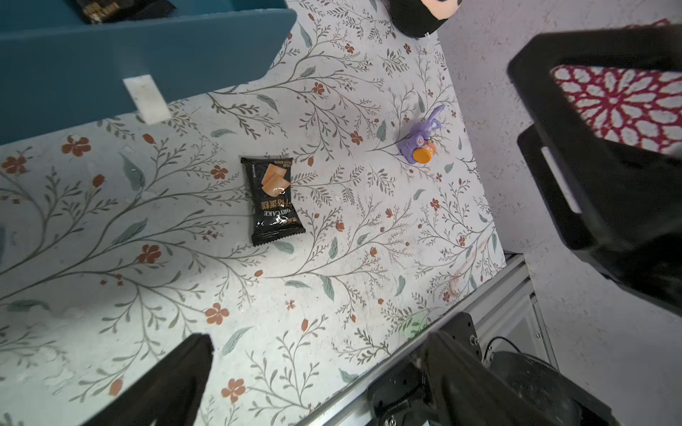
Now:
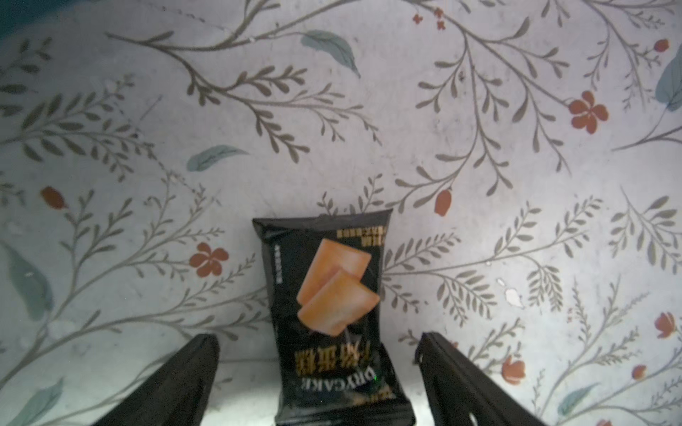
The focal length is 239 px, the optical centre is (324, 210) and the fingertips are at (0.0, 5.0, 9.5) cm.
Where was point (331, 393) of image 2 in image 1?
[275, 217]
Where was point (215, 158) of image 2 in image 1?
[222, 133]
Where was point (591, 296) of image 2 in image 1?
[364, 200]
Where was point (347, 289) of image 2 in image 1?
[279, 179]
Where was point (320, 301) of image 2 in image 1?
[270, 183]
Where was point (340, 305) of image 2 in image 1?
[277, 185]
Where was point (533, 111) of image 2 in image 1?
[339, 134]
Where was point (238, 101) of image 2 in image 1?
[232, 114]
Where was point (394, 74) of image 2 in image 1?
[290, 114]
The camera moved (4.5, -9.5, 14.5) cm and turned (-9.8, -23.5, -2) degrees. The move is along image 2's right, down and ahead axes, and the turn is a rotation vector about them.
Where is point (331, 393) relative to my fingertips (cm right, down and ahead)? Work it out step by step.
In image 1: (275, 217)
Lens distortion: small
Without the rotation = (275, 217) rotated by (9.8, 23.5, 2) degrees = (375, 175)
Shift in y = 175 - 393 = -218 px
Pixels from centre = 175 - 210 = -35 px
Depth = (focal length × move down - pixels from centre × move ahead) / shift = (239 × (-9.5) - (-35) × 14.5) / (-218) = (-2270.5 - (-507.5)) / (-218) = -1763 / (-218) = 8.1 cm
Right of the camera ≈ 0.2 cm
Down from the camera ≈ 5.8 cm
From the fingertips = (right, down, depth) - fingertips = (0.2, 5.8, 8.1) - (0.0, 5.0, 9.5) = (0.2, 0.8, -1.4) cm
If I closed now, would that point be between the fingertips? yes
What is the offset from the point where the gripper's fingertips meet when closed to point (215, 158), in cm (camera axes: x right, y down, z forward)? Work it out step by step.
In image 1: (222, 133)
Lens distortion: small
Without the rotation = (222, 133) rotated by (9.8, 23.5, 2) degrees = (326, 91)
Shift in x = 326 - 215 = 111 px
Pixels from centre = 326 - 324 = 2 px
Depth = (focal length × move right - pixels from centre × move ahead) / shift = (239 × 4.5 - 2 × 14.5) / 111 = (1075.5 - 29) / 111 = 1046.5 / 111 = 9.4 cm
Right of the camera ≈ -4.3 cm
Down from the camera ≈ -1.9 cm
From the fingertips = (right, down, depth) - fingertips = (-4.3, -1.9, 9.4) - (0.0, 5.0, 9.5) = (-4.3, -6.9, -0.1) cm
If I closed now, would that point be between the fingertips? no
